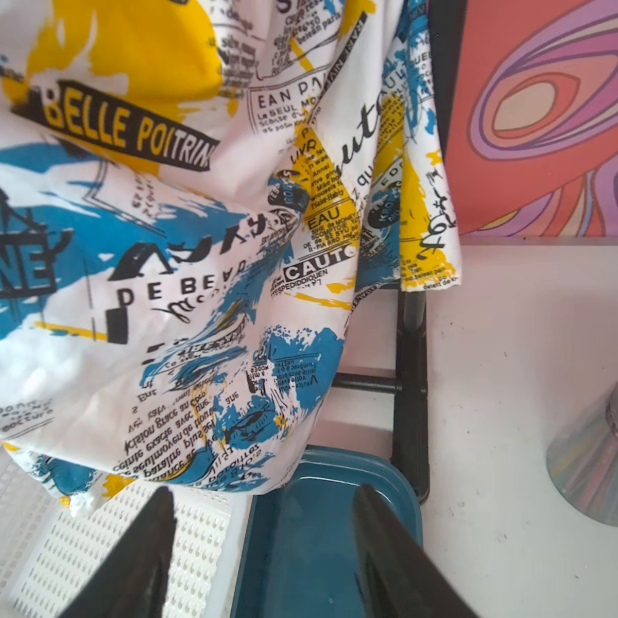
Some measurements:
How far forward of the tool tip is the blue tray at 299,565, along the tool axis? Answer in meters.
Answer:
Approximately 0.16 m.
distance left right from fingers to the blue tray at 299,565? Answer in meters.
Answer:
Right by 0.04 m.
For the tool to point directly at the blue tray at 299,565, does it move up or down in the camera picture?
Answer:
Down.
